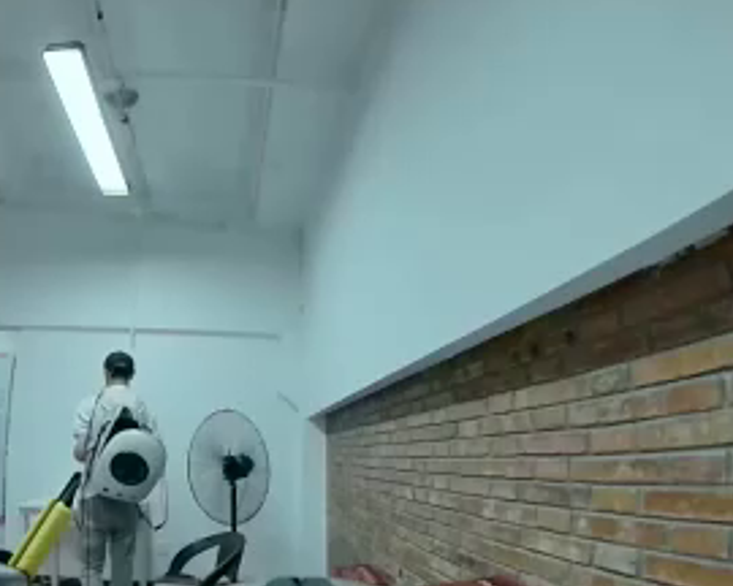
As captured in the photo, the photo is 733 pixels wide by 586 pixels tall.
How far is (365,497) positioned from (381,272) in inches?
47.66

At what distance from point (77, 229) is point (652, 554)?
13.644ft

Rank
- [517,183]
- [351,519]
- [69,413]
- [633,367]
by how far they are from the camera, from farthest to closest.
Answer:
[69,413], [351,519], [517,183], [633,367]

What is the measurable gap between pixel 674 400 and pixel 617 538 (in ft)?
0.921

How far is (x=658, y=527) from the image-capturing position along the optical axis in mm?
564

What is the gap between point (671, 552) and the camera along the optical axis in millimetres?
524

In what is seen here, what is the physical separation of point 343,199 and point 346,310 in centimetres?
68.2

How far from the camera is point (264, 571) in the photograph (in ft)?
8.377

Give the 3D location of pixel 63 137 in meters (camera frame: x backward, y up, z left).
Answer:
(-2.450, 1.214, 2.107)

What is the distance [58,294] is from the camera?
291.8 cm

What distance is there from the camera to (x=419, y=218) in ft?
4.469

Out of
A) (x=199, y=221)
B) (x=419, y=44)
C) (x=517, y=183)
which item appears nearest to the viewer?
(x=517, y=183)

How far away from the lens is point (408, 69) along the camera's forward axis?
5.054 ft

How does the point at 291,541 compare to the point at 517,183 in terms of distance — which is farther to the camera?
the point at 291,541

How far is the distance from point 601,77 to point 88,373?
3520 millimetres

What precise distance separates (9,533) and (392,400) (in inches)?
126.00

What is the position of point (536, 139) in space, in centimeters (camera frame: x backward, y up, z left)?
(-82.7, 32.0, -34.9)

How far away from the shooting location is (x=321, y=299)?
9.028 feet

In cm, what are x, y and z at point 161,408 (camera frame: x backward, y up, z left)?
(-283.4, -86.9, 159.0)

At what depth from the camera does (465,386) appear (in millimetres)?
1258

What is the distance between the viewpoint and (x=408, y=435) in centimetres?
161.1
